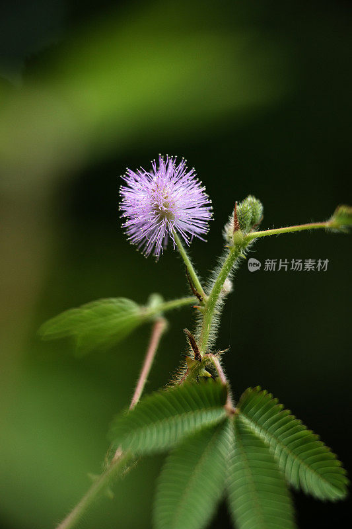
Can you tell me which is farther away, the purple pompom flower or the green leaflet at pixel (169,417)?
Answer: the purple pompom flower
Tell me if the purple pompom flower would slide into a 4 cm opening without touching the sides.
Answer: yes
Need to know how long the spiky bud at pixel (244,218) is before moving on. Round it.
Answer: approx. 1 cm
